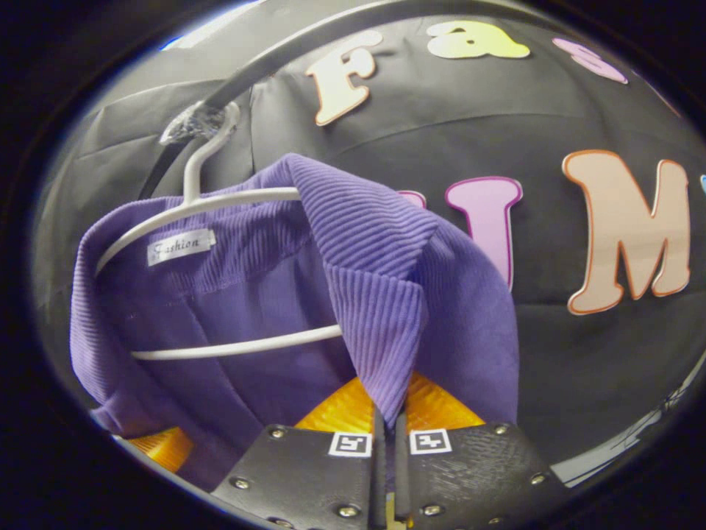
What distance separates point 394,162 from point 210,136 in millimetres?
393

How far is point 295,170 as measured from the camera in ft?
0.377

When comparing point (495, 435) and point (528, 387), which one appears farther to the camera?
point (528, 387)

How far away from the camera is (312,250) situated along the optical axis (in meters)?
0.159

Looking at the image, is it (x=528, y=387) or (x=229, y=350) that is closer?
(x=229, y=350)

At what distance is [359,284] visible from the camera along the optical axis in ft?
0.294

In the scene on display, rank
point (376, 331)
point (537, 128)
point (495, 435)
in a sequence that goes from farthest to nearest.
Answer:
point (537, 128), point (376, 331), point (495, 435)

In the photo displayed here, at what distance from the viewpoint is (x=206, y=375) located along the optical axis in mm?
139

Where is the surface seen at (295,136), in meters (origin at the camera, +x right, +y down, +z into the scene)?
(-0.180, -0.416, 0.573)

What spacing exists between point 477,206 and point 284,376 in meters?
0.394

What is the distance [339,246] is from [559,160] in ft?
1.390

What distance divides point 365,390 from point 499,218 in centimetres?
37.5

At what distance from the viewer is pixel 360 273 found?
0.294ft

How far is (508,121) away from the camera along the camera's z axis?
276 millimetres

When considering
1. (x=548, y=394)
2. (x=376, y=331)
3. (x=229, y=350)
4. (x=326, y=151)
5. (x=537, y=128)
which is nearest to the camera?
(x=376, y=331)

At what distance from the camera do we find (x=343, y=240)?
9.3 cm

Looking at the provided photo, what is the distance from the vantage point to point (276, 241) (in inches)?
5.95

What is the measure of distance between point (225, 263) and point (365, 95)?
0.556m

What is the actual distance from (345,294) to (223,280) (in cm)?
10.3

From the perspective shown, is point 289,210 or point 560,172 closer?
point 289,210

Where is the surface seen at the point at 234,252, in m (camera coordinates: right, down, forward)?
(-0.080, -0.010, 0.144)

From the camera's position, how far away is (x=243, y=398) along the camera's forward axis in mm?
148

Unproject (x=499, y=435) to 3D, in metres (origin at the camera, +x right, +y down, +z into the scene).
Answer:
(0.048, 0.068, 0.048)
